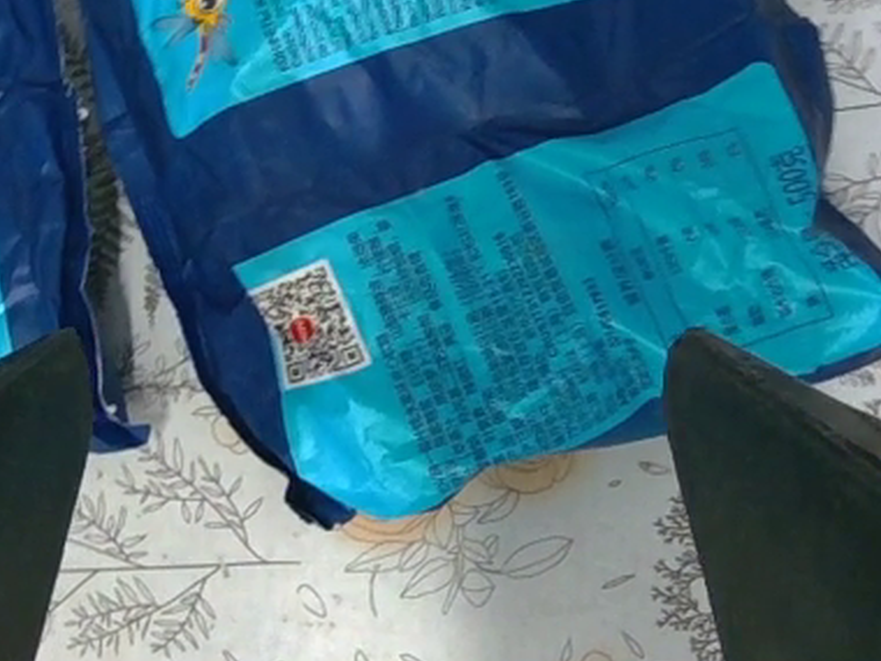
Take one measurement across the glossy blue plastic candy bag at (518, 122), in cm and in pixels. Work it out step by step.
Real size: about 17.6 cm
Edge pixels: (163, 276), (787, 7)
Size in pixels = sqrt((787 - 163)^2 + (276 - 7)^2) = 680 px
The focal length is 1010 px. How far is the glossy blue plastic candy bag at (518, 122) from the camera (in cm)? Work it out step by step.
Distance from the camera = focal length * real size / size in pixels = 1010 * 17.6 / 680 = 26.1 cm
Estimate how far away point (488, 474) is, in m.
0.279
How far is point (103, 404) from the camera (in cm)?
28.2
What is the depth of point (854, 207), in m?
0.266
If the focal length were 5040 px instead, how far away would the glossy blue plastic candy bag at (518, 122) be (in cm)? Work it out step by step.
Distance from the camera = focal length * real size / size in pixels = 5040 * 17.6 / 680 = 130.4 cm
